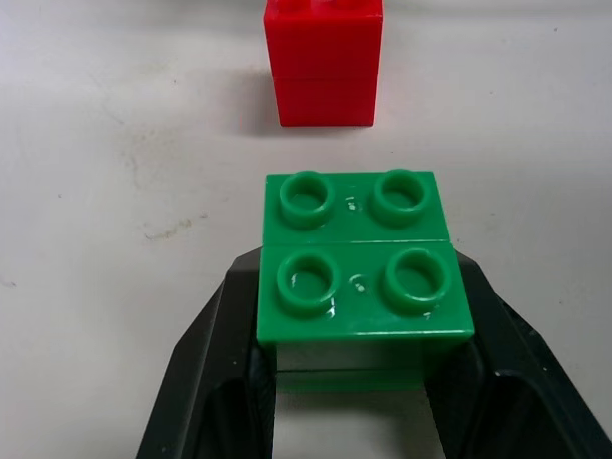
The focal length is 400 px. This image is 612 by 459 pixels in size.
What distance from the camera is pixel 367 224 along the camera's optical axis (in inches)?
2.92

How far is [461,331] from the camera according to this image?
62 millimetres

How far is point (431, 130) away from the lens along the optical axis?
145 mm

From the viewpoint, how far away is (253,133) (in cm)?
15.0

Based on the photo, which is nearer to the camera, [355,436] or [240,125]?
[355,436]

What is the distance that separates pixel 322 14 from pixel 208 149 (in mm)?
63

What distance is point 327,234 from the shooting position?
0.073m

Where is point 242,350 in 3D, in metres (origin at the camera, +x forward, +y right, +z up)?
(0.060, -0.010, -0.019)

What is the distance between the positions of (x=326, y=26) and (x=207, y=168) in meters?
0.063

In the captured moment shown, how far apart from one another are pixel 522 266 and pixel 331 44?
8.5 cm

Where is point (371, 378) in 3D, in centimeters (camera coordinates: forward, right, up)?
(8.0, 1.3, -3.1)

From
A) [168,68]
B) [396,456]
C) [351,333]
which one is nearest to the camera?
[351,333]

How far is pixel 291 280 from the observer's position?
6.8 centimetres

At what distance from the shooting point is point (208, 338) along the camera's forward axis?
65 mm

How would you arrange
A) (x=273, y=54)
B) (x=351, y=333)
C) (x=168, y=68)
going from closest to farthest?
(x=351, y=333) → (x=273, y=54) → (x=168, y=68)

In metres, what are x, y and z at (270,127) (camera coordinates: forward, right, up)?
(0.150, -0.014, 0.039)

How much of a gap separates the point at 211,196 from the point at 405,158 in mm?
69

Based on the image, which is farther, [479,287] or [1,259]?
[1,259]

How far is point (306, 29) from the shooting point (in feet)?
0.368

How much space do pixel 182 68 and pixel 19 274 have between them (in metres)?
0.106

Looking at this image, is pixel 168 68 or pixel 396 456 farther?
pixel 168 68

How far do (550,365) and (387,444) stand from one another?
0.139 feet

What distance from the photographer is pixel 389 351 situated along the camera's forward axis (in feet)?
0.220
